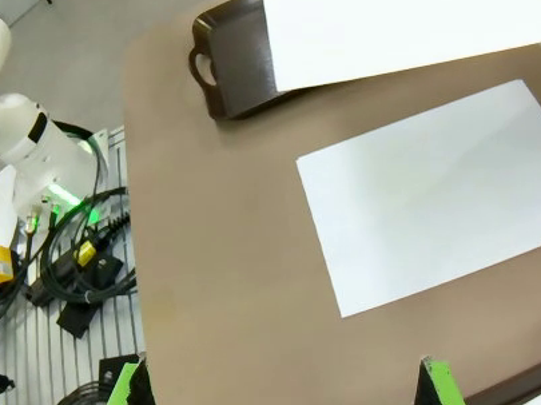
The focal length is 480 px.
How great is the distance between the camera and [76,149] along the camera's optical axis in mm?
853

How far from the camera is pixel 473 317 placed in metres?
0.411

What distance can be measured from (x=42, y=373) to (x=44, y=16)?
374.5cm

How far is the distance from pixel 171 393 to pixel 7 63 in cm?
378.5

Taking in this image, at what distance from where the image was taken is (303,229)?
529 millimetres

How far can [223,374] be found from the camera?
469 mm

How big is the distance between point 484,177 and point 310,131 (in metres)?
0.222

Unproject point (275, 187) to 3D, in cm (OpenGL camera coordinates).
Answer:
(0.6, 1.7, -57.2)

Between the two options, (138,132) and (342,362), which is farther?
(138,132)

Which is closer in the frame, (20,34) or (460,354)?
(460,354)

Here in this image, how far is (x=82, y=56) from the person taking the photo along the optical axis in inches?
112.12

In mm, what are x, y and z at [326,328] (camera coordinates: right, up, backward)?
(55, -123, -459)

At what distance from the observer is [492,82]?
543 mm

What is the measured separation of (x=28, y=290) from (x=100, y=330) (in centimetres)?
18.9

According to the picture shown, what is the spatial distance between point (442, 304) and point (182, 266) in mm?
298

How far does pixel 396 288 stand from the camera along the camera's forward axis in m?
0.456

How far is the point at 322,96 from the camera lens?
62.5 cm

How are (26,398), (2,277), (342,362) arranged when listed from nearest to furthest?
1. (342,362)
2. (26,398)
3. (2,277)

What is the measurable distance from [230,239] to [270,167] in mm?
104

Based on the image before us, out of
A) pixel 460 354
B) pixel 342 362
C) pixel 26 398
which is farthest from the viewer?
pixel 26 398

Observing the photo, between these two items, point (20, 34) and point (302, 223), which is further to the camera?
point (20, 34)

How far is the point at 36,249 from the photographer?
0.829 m

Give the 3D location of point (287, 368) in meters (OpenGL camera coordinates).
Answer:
(0.016, -0.161, -0.450)
